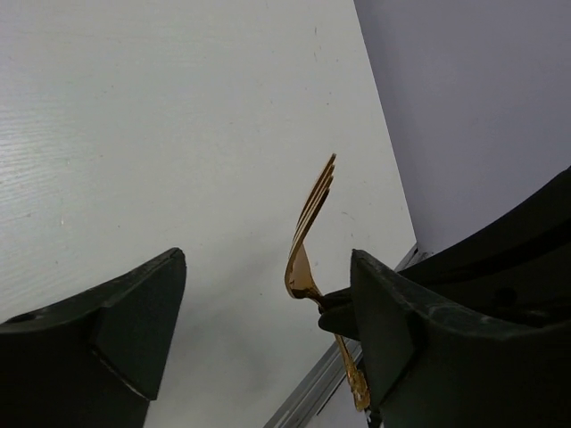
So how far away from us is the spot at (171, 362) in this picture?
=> 11.2 inches.
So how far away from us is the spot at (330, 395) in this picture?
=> 16.9 inches.
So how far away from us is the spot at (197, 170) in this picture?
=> 12.9 inches.
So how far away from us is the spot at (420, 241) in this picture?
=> 29.9 inches.
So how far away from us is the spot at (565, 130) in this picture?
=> 22.0 inches.
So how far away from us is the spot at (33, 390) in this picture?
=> 2.4 inches.
